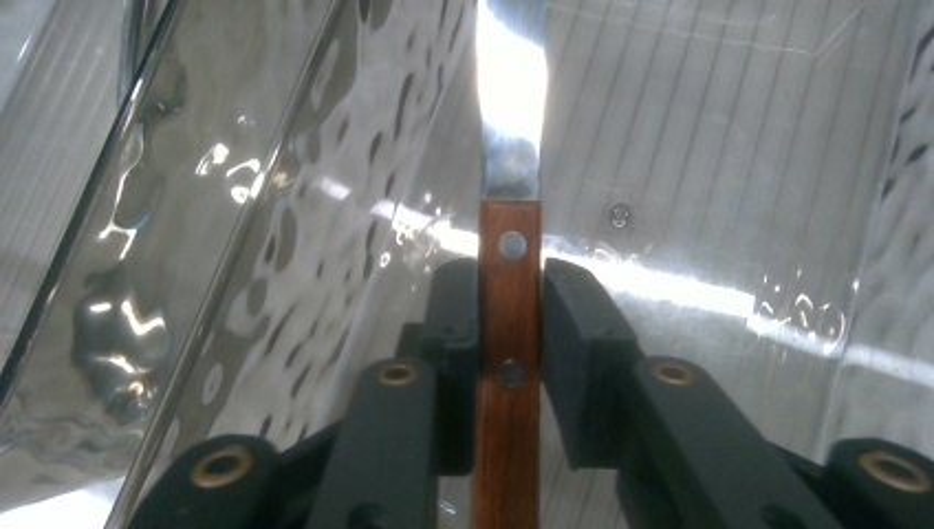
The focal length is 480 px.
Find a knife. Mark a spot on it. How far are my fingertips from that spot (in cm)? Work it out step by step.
Where the fingertips would meet: at (504, 292), depth: about 11.2 cm
Knife: at (509, 31), depth: about 8.7 cm
Forward = object depth - fingertip depth = 8.7 - 11.2 = -2.5 cm
Right of the fingertips: about -0.1 cm
Down from the fingertips: about -4.9 cm
Straight-line distance = sqrt(forward^2 + right^2 + down^2) = sqrt((-2.5)^2 + (-0.1)^2 + (-4.9)^2) = 5.5 cm
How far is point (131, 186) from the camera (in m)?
0.113
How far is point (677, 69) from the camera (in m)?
0.171
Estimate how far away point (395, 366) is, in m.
0.069
